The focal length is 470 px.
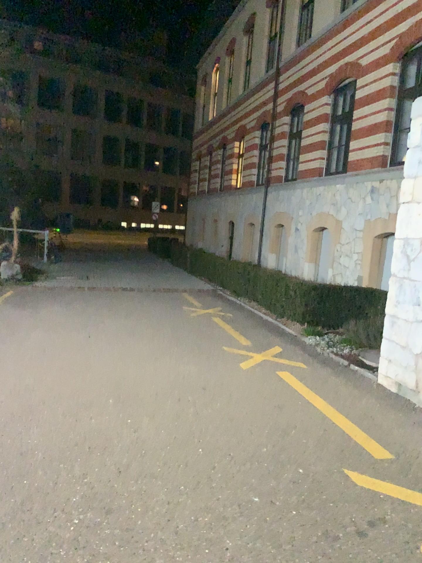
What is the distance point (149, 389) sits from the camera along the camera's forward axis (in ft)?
14.9

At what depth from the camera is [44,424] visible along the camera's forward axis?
362 centimetres

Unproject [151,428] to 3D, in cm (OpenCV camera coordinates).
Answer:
(-46, 120, 365)

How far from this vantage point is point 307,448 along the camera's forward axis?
135 inches

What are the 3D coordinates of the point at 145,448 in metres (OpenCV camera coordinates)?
(-0.46, 1.23, 3.31)

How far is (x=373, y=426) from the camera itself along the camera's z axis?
391 centimetres

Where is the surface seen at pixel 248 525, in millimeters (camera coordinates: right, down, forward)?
(206, 1349, 2523)

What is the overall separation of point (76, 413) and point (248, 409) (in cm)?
148

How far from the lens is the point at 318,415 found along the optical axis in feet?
13.4

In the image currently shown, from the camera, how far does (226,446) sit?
341 centimetres

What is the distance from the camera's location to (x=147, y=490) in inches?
110

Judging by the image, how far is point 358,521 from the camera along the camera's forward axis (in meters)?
2.58

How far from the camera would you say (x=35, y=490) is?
273 cm

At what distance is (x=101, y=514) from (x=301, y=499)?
3.78ft
